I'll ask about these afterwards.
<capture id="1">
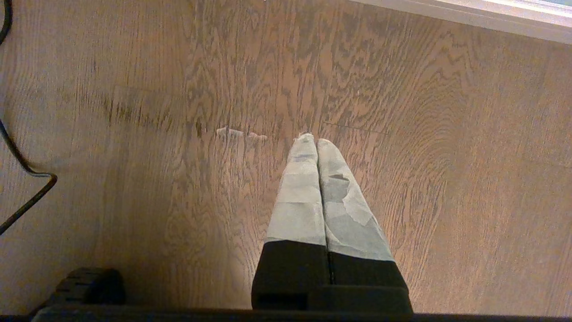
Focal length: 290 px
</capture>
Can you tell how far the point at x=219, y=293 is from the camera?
56.0 cm
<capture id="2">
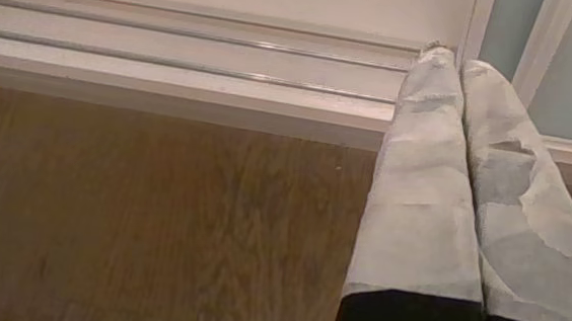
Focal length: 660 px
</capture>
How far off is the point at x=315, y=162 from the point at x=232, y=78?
12.9 cm
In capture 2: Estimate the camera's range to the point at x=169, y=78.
71.5 cm
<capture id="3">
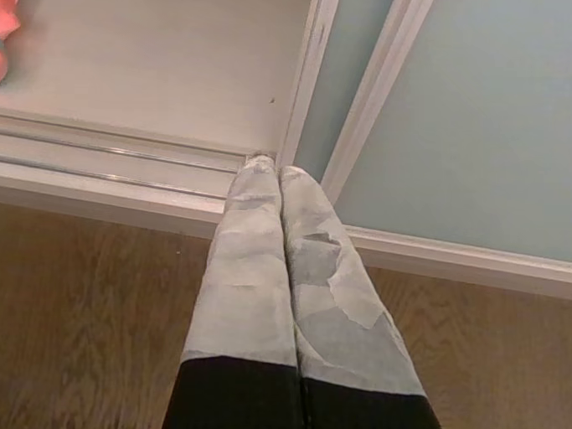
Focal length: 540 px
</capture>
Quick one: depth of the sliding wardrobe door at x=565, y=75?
42.5 cm
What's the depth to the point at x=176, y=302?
68.5 cm
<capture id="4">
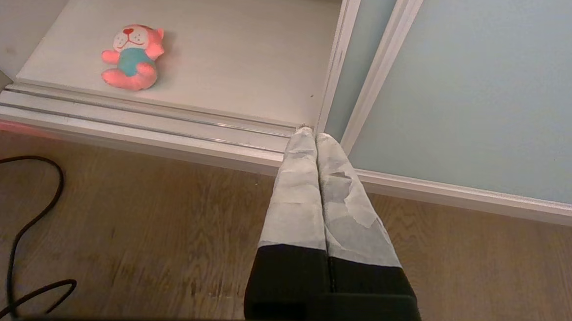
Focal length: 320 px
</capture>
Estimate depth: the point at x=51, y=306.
59.7 cm
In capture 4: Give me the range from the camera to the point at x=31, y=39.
74.4 cm
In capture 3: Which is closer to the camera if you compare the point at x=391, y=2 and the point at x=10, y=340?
the point at x=391, y=2
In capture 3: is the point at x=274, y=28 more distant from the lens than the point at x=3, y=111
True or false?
true
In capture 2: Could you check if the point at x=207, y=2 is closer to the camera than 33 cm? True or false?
false
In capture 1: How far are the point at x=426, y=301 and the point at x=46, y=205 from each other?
76.0 cm
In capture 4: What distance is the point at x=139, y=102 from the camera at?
71.9 cm
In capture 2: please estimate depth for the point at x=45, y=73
75.8 cm
